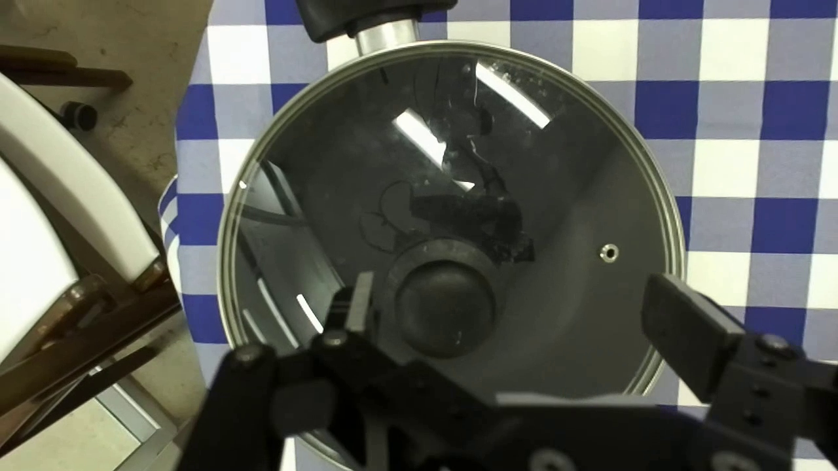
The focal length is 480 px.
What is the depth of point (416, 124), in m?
0.232
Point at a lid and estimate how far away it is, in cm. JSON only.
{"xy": [449, 174], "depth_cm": 23.2}
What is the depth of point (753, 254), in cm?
34.2
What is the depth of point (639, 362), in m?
0.248
